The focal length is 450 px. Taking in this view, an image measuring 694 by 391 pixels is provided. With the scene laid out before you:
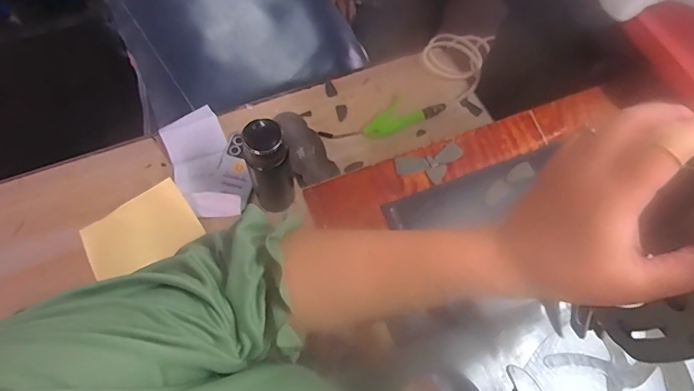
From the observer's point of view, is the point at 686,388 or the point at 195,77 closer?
the point at 686,388

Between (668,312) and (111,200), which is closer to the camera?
(668,312)

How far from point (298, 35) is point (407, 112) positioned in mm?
528

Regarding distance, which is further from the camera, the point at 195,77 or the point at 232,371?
the point at 195,77

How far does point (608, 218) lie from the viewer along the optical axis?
0.240 metres

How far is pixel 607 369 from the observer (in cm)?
48.0

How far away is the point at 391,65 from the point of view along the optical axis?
1041mm

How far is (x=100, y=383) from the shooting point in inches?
8.84

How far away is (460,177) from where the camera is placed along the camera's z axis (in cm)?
62.1

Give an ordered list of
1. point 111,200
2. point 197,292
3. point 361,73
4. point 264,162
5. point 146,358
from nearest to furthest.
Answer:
point 146,358, point 197,292, point 264,162, point 111,200, point 361,73

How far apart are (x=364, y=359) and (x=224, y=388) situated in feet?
0.856

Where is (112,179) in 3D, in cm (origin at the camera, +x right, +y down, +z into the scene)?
(-46.9, -3.2, 89.7)

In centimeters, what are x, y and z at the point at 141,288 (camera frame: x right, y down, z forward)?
(-13.5, 6.1, 29.6)

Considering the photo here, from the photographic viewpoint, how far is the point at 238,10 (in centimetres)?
136.6

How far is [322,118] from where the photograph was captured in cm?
95.8

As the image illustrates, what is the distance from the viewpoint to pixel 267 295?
0.307 meters

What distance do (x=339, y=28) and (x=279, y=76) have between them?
300mm

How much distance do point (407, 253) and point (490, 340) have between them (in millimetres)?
256

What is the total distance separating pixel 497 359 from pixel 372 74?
71.6 centimetres

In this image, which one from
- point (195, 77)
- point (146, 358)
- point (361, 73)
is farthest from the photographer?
point (195, 77)

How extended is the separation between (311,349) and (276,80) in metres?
0.939

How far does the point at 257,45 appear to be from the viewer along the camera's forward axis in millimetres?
1304

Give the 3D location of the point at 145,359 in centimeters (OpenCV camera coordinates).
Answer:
(-11.4, 9.3, 25.3)
